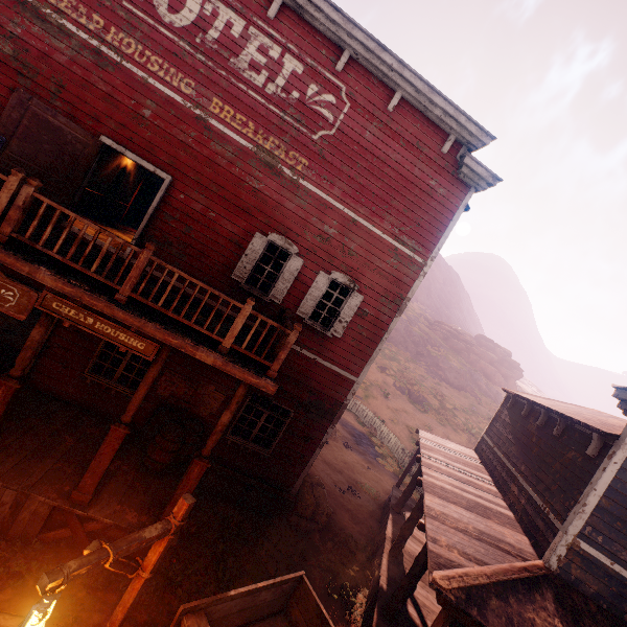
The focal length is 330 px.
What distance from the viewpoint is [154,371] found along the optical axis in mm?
6358

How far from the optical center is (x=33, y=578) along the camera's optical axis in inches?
233

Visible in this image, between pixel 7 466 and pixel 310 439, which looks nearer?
pixel 7 466

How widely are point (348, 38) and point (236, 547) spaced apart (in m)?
13.2

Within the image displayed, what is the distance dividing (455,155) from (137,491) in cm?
1166

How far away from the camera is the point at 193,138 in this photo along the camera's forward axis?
8.26 meters

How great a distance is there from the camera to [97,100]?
25.6ft

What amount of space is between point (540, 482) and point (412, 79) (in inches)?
423

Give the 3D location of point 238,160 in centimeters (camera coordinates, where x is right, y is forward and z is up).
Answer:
(-190, 851, 392)

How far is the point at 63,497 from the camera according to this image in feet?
21.0

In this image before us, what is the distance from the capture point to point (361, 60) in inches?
334

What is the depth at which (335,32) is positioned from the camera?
26.9 ft

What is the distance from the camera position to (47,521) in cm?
657

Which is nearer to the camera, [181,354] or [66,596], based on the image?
[66,596]

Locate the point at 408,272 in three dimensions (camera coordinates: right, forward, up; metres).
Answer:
(2.79, 9.74, 1.22)

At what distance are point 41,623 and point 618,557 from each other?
29.7 ft

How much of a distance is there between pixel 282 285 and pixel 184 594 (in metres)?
7.03

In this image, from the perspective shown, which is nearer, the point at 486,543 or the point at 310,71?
the point at 486,543

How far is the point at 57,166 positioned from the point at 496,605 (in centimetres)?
1185

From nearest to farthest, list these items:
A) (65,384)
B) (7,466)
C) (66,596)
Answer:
(66,596) → (7,466) → (65,384)

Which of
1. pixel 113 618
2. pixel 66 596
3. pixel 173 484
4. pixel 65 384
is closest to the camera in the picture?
pixel 113 618

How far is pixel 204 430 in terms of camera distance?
904 cm

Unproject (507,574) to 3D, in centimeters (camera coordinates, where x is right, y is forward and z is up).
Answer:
(342, 592, -459)
